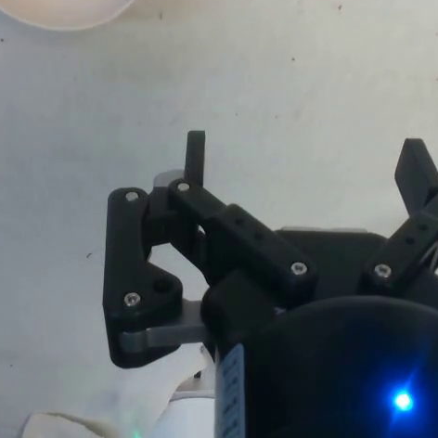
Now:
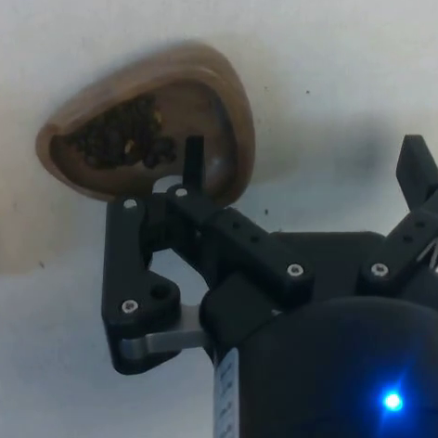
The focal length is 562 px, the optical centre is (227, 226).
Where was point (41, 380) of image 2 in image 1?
[116, 133]
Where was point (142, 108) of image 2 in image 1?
out of view
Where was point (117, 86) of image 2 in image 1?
out of view
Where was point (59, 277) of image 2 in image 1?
[169, 32]
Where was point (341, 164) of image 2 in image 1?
out of view
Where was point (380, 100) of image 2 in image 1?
out of view
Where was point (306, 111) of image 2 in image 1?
out of view
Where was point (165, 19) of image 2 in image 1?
out of view
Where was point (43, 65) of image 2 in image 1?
out of view
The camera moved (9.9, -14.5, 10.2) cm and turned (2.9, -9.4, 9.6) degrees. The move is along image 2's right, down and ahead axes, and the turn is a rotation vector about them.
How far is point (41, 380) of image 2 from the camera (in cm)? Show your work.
Match in image 1: (116, 133)
Lens distortion: small
With the camera's turn undone = (116, 133) rotated by (-2.9, 9.4, -9.6) degrees = (198, 175)
Shift in y = 175 − 380 = -205 px
Pixels from centre = 175 − 226 = -51 px
Depth = (focal length × move down − pixels from centre × move ahead) ÷ shift = (562 × (-14.5) − (-51) × 10.2) ÷ (-205) = (-8149 − (-520.2)) ÷ (-205) = -7628.8 ÷ (-205) = 37.2 cm
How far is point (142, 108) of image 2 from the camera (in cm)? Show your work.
Match in image 1: out of view, so can't triangulate
Depth by eye ≈ 24.9 cm
